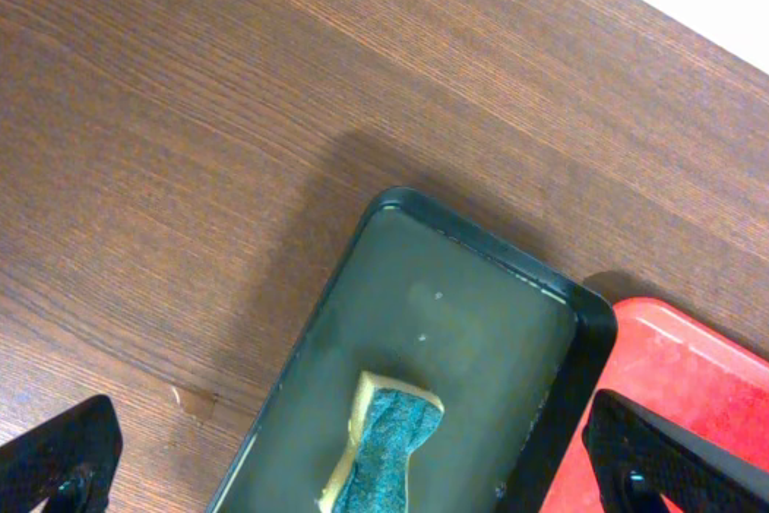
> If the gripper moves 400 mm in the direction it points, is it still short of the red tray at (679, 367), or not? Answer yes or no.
no
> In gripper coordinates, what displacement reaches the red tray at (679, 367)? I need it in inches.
right by 9.7, then down by 6.6, then forward by 8.4
